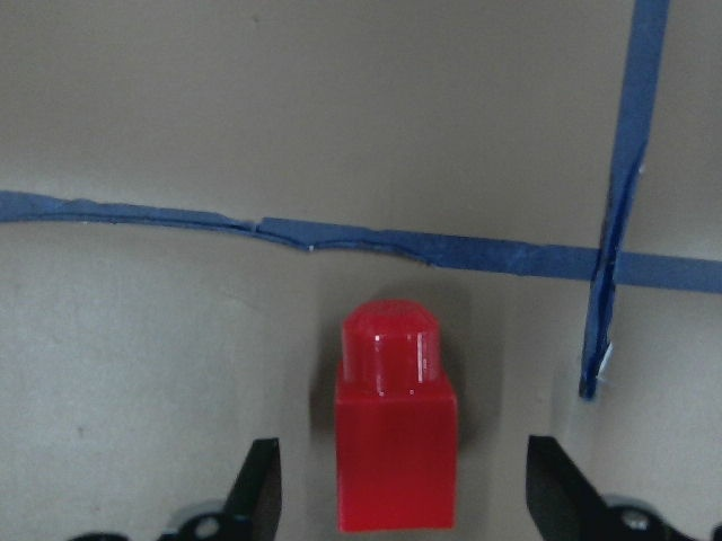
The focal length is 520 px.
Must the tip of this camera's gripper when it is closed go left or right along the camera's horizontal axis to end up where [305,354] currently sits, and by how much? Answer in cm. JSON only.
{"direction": "left", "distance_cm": 3.0}

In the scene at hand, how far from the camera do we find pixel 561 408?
0.546 feet

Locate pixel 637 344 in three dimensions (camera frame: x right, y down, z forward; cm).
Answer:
(8.5, 2.4, 16.4)

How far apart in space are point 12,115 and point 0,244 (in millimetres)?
38

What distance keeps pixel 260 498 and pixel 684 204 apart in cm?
14.5

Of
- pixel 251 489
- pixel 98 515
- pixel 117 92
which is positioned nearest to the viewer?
pixel 251 489

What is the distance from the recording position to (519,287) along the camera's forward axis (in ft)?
0.525

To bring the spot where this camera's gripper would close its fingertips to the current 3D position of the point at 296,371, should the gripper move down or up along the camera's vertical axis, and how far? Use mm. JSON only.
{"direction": "up", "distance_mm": 27}

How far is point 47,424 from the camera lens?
0.164 m

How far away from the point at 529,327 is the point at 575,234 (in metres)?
0.031

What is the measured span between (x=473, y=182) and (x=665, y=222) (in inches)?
2.36

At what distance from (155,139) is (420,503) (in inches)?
4.93

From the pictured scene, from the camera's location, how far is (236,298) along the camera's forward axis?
159mm

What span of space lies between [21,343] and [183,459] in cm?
6.1

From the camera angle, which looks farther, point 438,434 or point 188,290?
point 188,290

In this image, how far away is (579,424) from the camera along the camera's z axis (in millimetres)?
167

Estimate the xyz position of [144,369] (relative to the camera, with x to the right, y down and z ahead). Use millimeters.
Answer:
(-69, 32, 161)

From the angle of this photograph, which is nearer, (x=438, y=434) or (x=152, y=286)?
(x=438, y=434)

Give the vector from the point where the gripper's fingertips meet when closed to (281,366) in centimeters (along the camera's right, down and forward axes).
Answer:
(-3.8, -2.9, 0.3)

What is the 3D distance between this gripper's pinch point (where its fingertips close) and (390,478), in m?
0.025

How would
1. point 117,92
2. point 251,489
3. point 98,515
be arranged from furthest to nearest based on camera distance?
point 98,515 → point 117,92 → point 251,489

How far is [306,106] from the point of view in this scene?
0.150m

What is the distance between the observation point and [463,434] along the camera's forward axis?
16.7 cm

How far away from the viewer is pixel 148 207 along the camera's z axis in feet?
0.504

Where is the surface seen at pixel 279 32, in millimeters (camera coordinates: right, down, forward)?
(-25, -66, 147)

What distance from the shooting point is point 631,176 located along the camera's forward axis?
155 mm

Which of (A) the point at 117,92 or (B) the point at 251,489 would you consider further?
(A) the point at 117,92
